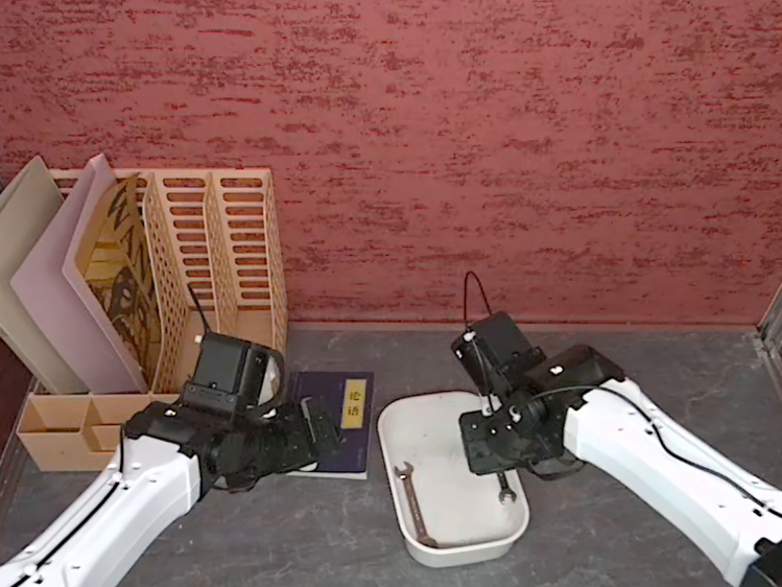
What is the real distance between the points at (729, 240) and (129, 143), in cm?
87.8
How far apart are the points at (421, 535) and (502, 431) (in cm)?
31.0
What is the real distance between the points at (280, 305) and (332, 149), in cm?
30.8
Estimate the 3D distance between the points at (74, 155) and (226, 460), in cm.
60.9
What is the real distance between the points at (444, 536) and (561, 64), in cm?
61.0
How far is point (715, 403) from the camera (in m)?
1.145
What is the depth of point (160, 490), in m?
0.562
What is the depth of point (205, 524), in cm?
100.6
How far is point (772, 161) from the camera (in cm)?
103.9
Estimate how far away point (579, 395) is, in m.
0.608
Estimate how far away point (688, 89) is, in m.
0.953
